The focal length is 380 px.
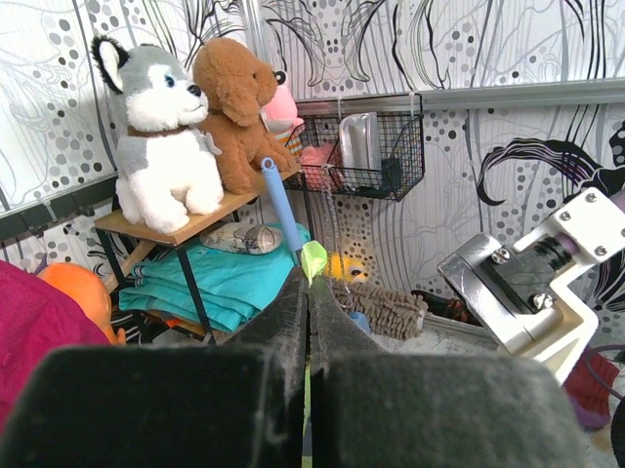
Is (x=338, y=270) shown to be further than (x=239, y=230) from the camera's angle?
Yes

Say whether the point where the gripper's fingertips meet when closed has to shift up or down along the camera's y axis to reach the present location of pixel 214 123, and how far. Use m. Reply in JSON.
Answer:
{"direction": "up", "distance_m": 0.189}

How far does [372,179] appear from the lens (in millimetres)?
677

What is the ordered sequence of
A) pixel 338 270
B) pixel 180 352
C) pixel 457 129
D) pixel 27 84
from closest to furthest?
pixel 180 352
pixel 27 84
pixel 457 129
pixel 338 270

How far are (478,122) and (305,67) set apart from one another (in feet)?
1.24

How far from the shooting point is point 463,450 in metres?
0.03

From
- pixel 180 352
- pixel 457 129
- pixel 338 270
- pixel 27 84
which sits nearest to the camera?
pixel 180 352

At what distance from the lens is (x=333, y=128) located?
2.728ft

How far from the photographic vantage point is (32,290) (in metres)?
0.45

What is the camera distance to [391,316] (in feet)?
2.58

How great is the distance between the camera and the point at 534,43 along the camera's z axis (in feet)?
1.85

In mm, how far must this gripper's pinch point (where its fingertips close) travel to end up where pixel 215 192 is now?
429

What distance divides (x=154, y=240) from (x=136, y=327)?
10.71 inches

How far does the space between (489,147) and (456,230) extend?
0.19 m

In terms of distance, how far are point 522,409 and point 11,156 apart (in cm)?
66.6

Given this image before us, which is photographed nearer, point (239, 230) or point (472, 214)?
point (239, 230)

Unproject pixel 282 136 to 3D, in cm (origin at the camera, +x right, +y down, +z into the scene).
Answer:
(-6.0, -21.0, 76.3)

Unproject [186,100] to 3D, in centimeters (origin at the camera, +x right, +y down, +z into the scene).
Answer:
(-16.0, -17.7, 47.8)

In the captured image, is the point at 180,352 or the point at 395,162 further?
the point at 395,162

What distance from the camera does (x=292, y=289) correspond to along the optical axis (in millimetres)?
123

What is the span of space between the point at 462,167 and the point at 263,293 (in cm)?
44.8

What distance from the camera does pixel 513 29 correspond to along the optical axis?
57.2 centimetres

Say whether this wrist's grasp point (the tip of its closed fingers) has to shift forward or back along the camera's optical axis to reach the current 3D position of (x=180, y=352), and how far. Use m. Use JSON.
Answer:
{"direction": "back", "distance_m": 0.115}

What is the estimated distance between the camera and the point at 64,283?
52.0 centimetres

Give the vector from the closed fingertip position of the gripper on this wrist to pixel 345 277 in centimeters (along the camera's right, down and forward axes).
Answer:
(8.4, 7.7, 80.6)

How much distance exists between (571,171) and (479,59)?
0.24 m

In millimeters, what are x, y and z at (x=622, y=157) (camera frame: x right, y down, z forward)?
(470, -126, 569)
